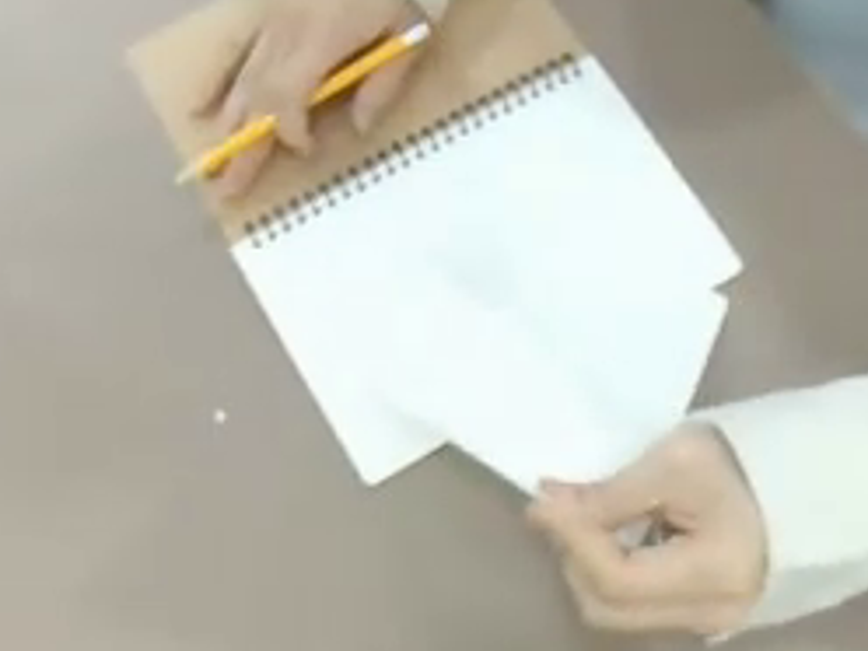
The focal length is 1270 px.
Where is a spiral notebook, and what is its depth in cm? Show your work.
Position in the image: (484, 274)
Opposite edges: (310, 387), (645, 128)
Size in pixels = √((645 − 310)² + (387 − 128)²) = 423 px
Physical size ≈ 20.9 cm
Depth = focal length × physical size ÷ size in pixels = 1270 × 20.9 ÷ 423 = 62.7 cm
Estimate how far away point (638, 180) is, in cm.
61.3
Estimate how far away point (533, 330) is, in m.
0.593
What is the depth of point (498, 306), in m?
0.595
